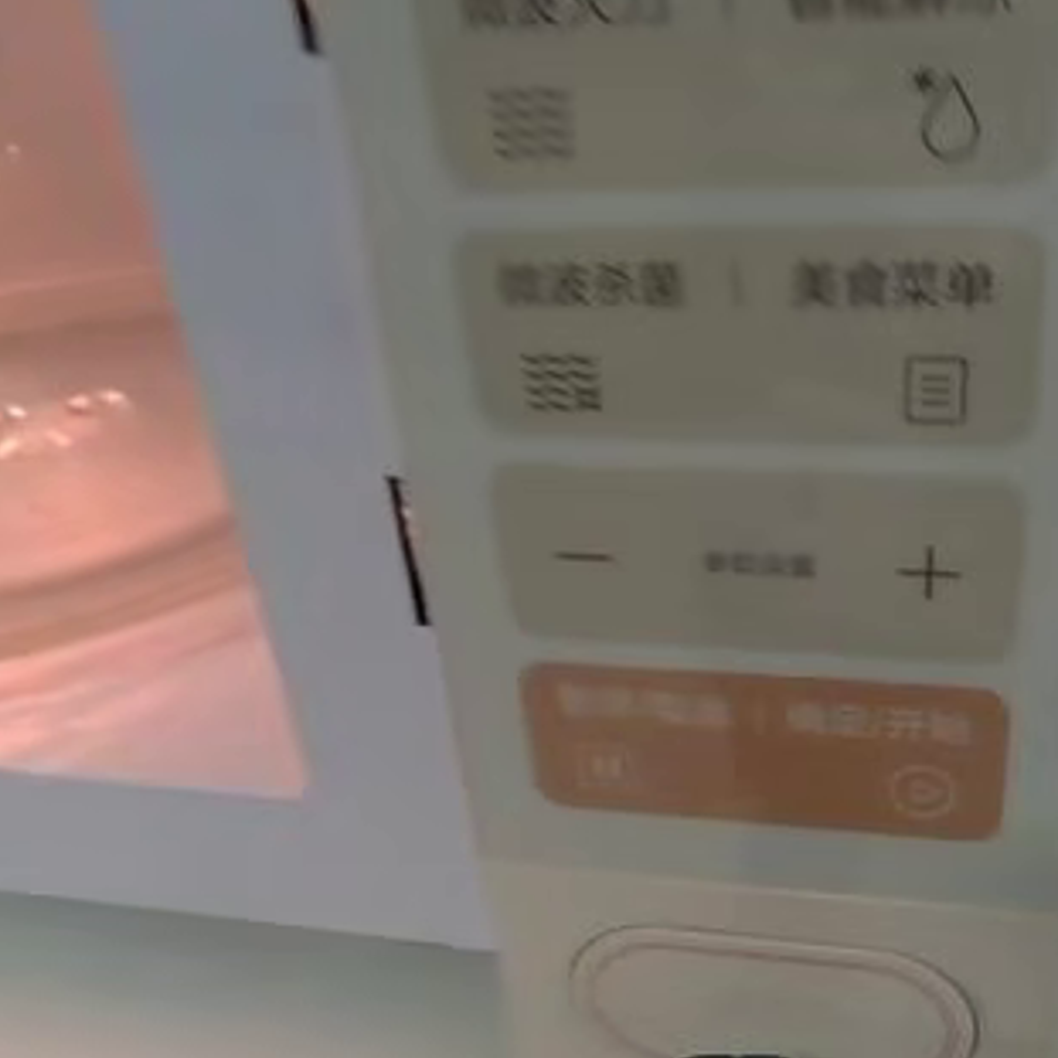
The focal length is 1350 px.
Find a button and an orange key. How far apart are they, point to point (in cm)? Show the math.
Button: pixel (767, 1005), depth ≈ 18.7 cm
Orange key: pixel (760, 760), depth ≈ 16.3 cm
Offset across the image ≈ 3.7 cm
Depth offset = 18.7 − 16.3 = 2.4 cm
Total distance = √(offset across the image² + depth offset²) = √(3.7² + 2.4²) = 4.4 cm
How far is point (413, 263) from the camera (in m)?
0.14
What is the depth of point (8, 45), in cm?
43.0
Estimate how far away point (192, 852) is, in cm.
22.8
